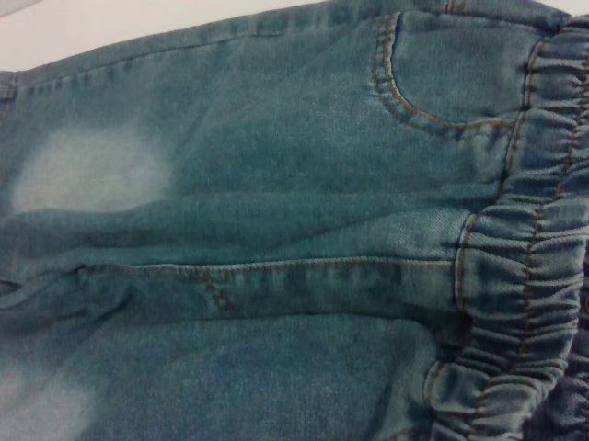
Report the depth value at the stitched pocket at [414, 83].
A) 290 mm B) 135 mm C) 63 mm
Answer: A)
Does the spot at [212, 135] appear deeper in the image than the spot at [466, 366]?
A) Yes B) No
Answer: A)
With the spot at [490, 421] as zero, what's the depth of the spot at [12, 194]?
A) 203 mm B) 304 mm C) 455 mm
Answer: A)
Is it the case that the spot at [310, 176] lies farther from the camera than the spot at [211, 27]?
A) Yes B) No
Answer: B)
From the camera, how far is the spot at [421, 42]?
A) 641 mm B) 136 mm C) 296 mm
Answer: C)
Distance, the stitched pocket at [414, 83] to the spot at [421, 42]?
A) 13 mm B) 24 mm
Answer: B)
